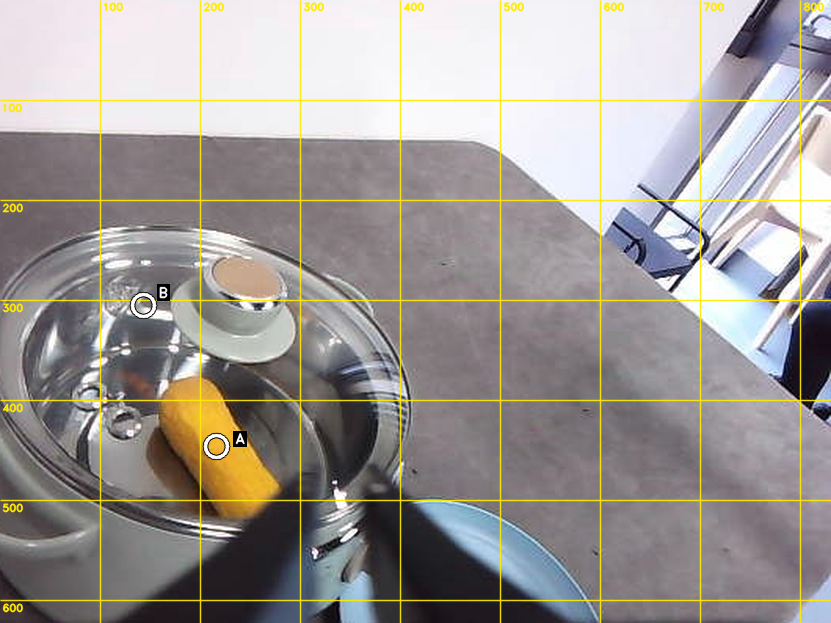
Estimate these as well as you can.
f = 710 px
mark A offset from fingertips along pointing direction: 10.7in
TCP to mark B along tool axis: 12.7in
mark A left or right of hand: left
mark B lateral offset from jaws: left 5.0in
